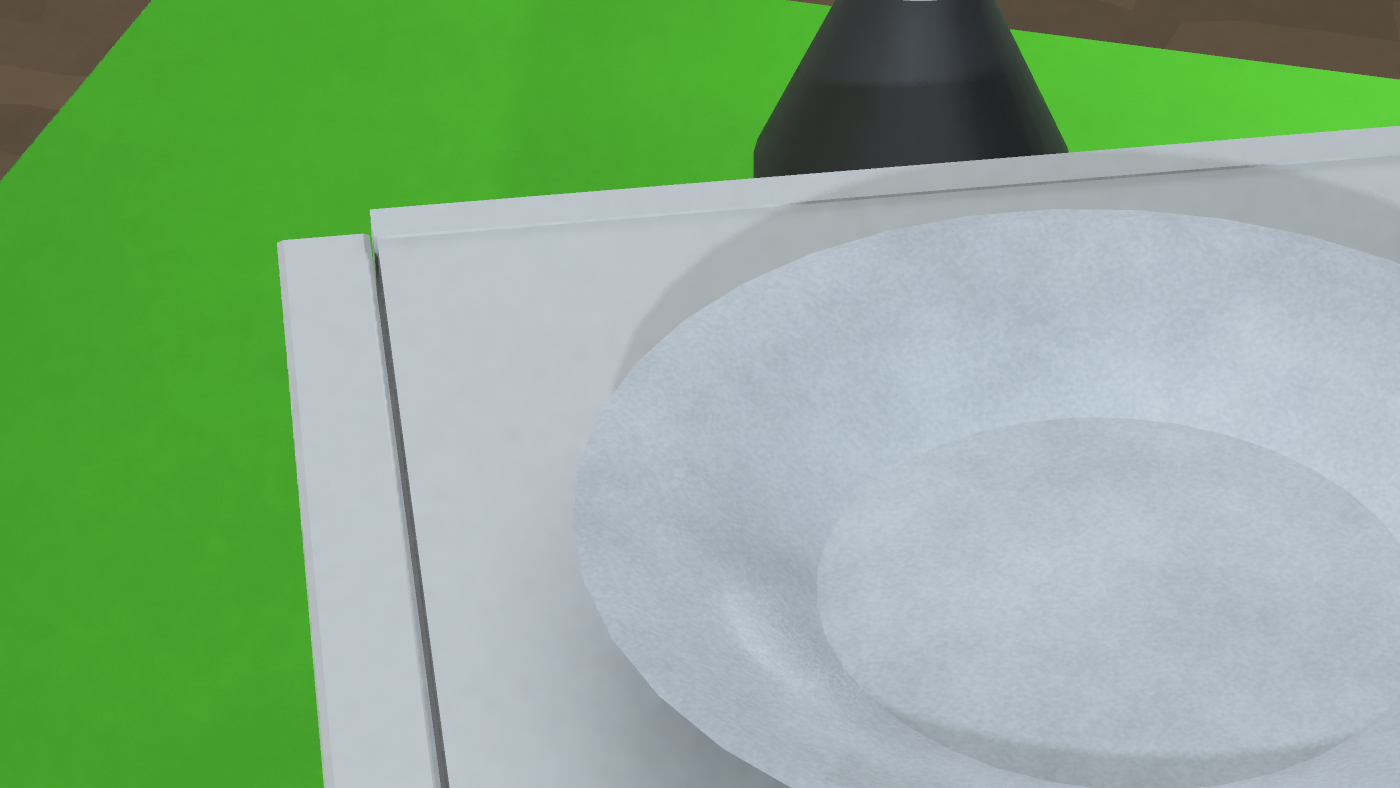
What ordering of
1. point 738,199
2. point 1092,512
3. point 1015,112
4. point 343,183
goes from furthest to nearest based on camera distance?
point 343,183, point 1015,112, point 738,199, point 1092,512

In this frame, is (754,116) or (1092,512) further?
(754,116)

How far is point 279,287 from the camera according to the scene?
2.874ft

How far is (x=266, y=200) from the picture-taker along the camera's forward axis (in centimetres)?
90.8

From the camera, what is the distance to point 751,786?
0.453 m

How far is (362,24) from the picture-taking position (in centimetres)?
98.1

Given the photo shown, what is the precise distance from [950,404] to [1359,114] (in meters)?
0.456

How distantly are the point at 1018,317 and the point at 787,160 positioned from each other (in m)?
0.159

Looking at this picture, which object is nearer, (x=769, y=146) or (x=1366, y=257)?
(x=1366, y=257)

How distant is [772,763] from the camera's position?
1.403 ft

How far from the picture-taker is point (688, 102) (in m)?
0.946

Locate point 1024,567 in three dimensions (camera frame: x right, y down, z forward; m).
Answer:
(0.042, 0.023, 0.482)

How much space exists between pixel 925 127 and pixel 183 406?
24.4 cm

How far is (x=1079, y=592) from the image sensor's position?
477 mm

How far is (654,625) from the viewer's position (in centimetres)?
45.2

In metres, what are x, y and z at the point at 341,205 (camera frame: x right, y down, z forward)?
(-0.088, -0.046, 0.906)

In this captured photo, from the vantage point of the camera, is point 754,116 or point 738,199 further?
point 754,116

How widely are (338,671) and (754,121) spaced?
48.2 centimetres

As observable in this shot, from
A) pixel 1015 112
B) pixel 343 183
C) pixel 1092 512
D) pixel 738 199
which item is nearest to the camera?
pixel 1092 512

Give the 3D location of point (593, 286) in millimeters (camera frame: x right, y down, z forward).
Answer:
(-16, -16, 545)

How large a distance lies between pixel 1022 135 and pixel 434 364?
172mm

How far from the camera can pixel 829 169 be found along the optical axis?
0.662 m
